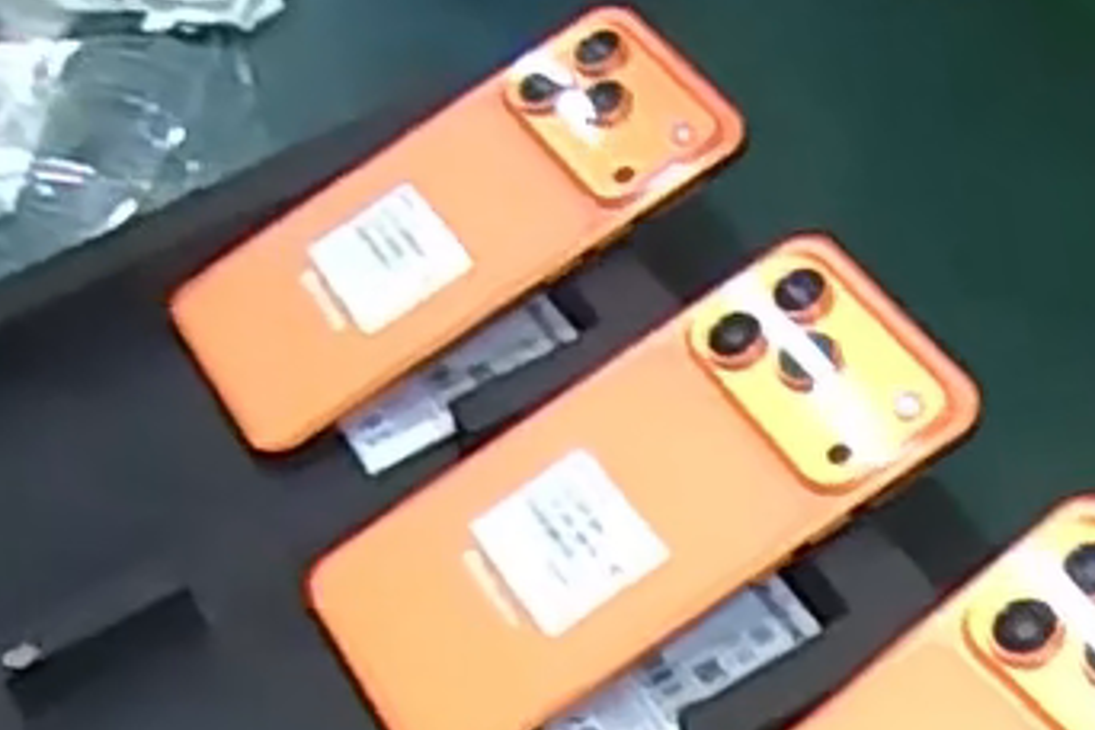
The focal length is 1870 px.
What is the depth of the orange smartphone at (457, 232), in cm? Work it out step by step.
Opposite edges: (210, 388), (692, 65)
True size parallel to the image plane ≈ 16.8 cm
Apparent size = √((692 - 210)² + (388 - 65)²) = 580 px
Distance from the camera = focal length · true size / apparent size = 1870 · 16.8 / 580 = 54.2 cm
